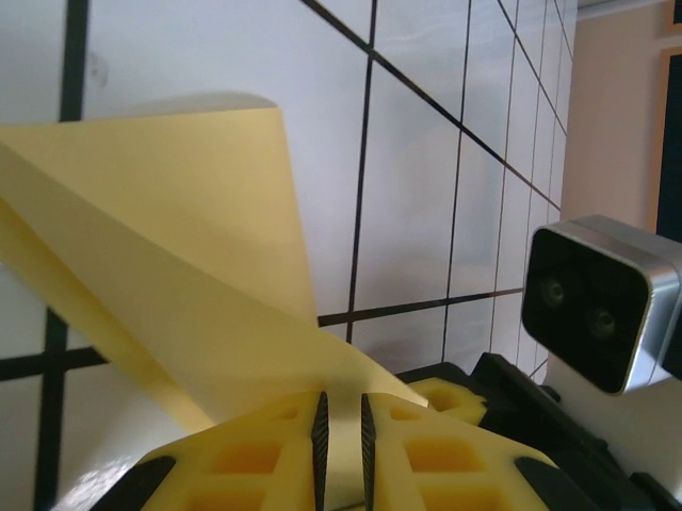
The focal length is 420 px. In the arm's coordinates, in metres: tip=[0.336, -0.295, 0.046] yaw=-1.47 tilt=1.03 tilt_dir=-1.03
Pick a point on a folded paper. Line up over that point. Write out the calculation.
Folded paper: pixel (161, 277)
Spot straight below the gripper: (295, 396)
Gap right in the picture ≈ -0.022 m
Gap up in the picture ≈ 0.030 m
Picture right, in the arm's axes = (cos(yaw), sin(yaw)) = (cos(-1.47), sin(-1.47)) = (0.101, -0.995)
Picture up, in the arm's axes = (-sin(yaw), cos(yaw)) = (0.995, 0.101)
Move = gap right × picture right + gap up × picture up = -0.022 × (0.101, -0.995) + 0.030 × (0.995, 0.101) = (0.028, 0.025) m
Goal = tip + move = (0.336, -0.295) + (0.028, 0.025) = (0.364, -0.270) m
Distance to move = √(0.028² + 0.025²) = 0.038 m
Lined up to begin with (within 0.02 m)? 0.038 ≥ 0.02, so no
